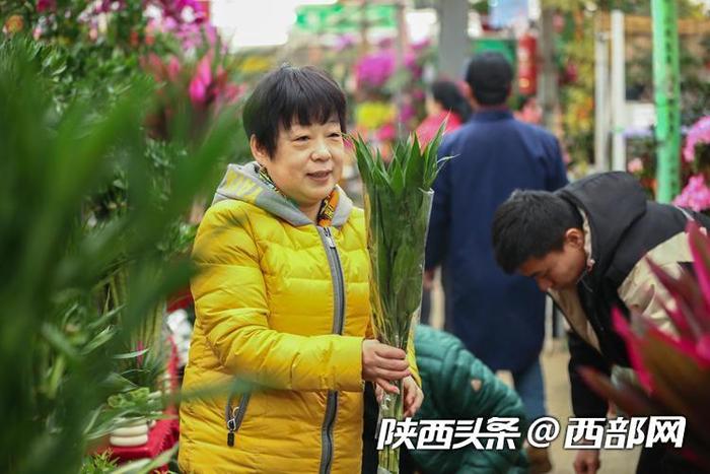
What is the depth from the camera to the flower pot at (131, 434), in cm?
414.5
